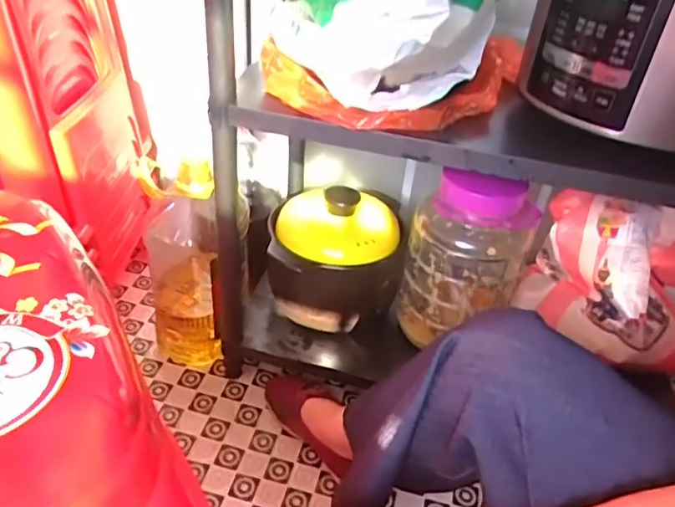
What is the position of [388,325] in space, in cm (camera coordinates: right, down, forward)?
(8.2, 11.8, 92.3)

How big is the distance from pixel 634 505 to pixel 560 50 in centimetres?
43.9

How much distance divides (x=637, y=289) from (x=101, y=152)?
2.902 feet

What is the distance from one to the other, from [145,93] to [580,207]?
30.24 inches

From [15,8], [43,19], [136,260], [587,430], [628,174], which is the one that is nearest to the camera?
[587,430]

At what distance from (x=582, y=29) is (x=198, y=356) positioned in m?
0.716

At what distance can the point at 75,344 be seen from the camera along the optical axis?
0.965 feet

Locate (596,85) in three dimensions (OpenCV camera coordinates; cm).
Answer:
(26.3, -17.0, 57.4)

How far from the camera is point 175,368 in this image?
92.9 cm

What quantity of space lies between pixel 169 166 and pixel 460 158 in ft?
2.253

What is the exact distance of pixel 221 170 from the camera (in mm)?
689

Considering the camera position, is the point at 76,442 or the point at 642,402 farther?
the point at 642,402

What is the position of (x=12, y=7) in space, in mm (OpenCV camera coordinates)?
(-378, -285, 657)

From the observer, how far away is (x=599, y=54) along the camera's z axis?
1.868 feet

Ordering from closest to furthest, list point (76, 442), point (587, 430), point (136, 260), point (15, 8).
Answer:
point (76, 442) < point (587, 430) < point (15, 8) < point (136, 260)

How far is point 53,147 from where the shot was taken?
0.750m

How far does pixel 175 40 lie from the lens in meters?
0.906

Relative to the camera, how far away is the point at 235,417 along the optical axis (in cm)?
86.5

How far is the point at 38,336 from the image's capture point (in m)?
0.295

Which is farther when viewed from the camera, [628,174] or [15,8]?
[15,8]

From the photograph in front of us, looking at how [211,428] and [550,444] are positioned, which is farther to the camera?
[211,428]

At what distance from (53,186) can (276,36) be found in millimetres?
410

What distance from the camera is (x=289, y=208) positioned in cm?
89.5
